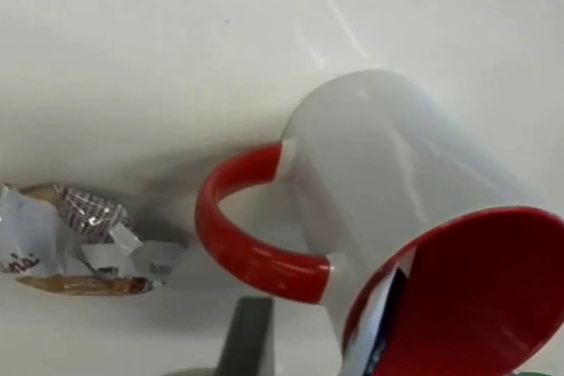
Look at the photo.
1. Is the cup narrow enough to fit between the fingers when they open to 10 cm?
yes
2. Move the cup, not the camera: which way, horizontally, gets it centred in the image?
left
